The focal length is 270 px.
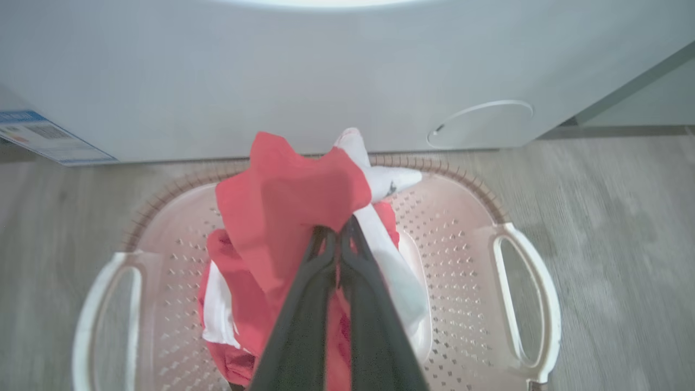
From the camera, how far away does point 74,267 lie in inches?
12.95

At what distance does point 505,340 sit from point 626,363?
0.334 meters

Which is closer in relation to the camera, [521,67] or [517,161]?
[521,67]

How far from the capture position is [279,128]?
284 millimetres

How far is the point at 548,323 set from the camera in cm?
17.5

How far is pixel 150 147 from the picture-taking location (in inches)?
12.02

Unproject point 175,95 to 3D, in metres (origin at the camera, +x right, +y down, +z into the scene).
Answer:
(-0.138, -0.076, 0.217)

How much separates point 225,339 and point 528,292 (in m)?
0.393

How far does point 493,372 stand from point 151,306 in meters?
0.280

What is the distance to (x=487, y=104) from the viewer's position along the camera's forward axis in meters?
0.268

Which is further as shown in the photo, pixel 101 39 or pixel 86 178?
pixel 86 178

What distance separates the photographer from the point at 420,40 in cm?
18.0

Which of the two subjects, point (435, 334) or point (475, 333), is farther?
point (435, 334)

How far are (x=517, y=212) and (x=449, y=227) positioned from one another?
0.678ft

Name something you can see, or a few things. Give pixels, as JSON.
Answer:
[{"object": "clothes", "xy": [282, 206]}]

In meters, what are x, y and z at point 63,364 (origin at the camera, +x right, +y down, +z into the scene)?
(-0.336, 0.212, 0.296)

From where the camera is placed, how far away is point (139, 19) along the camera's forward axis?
14.8cm

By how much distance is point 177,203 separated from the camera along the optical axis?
0.718 feet
